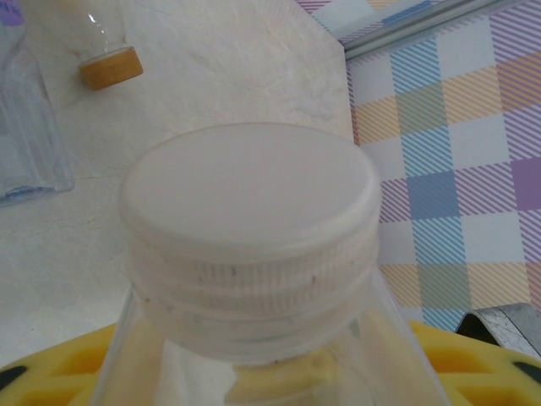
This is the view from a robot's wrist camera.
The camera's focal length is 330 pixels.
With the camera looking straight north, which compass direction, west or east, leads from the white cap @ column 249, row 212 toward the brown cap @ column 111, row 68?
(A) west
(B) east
(A) west
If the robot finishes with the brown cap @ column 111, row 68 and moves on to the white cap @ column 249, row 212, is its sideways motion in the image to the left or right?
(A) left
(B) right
(B) right
